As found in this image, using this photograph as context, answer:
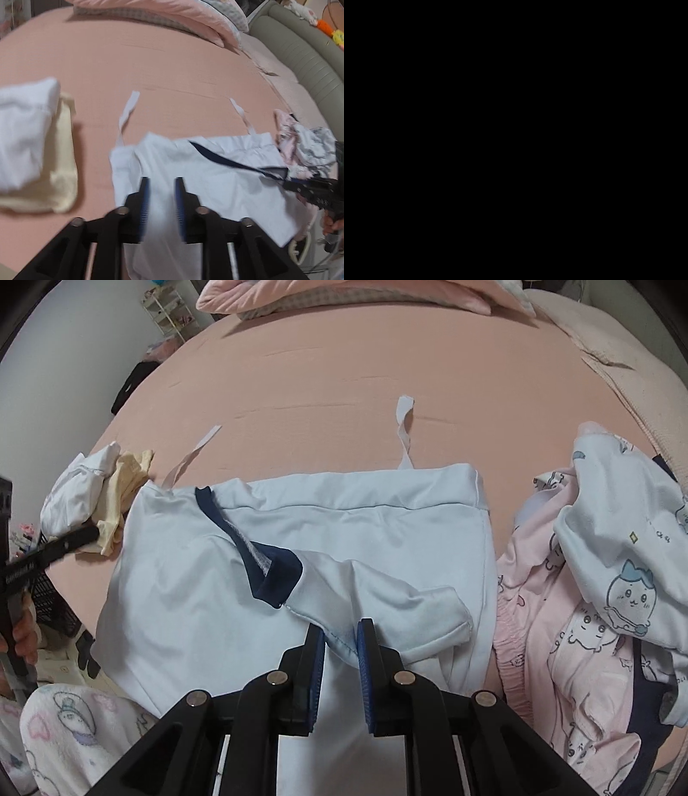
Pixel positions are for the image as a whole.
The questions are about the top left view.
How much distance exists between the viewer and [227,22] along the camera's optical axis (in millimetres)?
491

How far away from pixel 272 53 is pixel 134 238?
4.197 ft

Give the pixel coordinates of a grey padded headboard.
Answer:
[310, 55]

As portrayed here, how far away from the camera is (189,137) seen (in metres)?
0.24

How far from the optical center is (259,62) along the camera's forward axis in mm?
673

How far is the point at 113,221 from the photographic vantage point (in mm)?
66

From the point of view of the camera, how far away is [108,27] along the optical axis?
0.40 meters

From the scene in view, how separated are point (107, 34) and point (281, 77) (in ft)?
2.86

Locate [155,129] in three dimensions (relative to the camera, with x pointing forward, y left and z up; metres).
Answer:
(0.228, 0.026, 0.016)

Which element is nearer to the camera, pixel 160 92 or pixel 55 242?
pixel 55 242

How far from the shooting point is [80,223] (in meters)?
0.06

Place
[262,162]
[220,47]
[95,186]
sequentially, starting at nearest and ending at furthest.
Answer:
[95,186]
[262,162]
[220,47]

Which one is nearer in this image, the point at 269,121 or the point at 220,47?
the point at 269,121

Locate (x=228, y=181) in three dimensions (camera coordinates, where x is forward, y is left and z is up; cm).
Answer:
(20.7, -8.5, -6.1)

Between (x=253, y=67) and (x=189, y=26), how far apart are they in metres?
0.36

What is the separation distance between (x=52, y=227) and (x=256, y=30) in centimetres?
172.2

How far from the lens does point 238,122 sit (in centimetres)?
31.0

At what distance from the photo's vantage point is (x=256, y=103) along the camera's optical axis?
0.39m
